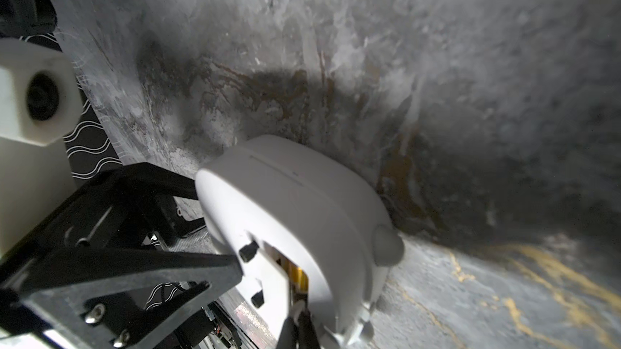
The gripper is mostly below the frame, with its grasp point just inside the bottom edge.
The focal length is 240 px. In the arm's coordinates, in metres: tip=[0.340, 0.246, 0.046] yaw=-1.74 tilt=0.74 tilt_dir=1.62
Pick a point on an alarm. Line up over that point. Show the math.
Alarm: pixel (302, 198)
Going straight down, the gripper lands at: (358, 264)
Error right in the picture ≈ -0.011 m
Error up in the picture ≈ 0.048 m
Picture right, in the arm's axes = (cos(yaw), sin(yaw)) = (cos(-1.74), sin(-1.74)) = (-0.168, -0.986)
Picture up, in the arm's axes = (-sin(yaw), cos(yaw)) = (0.986, -0.168)
Move = error right × picture right + error up × picture up = -0.011 × (-0.168, -0.986) + 0.048 × (0.986, -0.168) = (0.049, 0.003) m
New position = tip + move = (0.340, 0.246) + (0.049, 0.003) = (0.389, 0.249) m
Length of the move = √(0.049² + 0.003²) = 0.049 m
Already lined up (within 0.02 m)? 0.049 ≥ 0.02, so no
